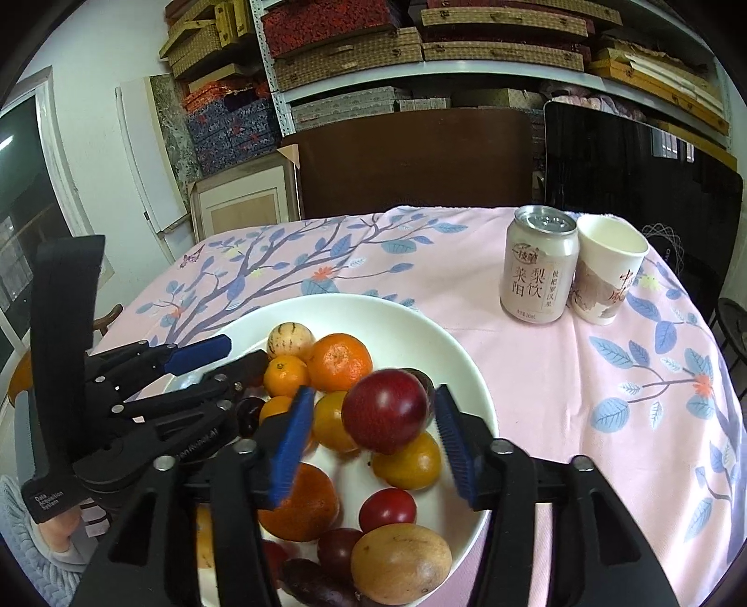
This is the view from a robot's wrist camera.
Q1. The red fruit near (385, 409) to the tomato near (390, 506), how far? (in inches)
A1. 2

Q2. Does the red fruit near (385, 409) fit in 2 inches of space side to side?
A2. Yep.

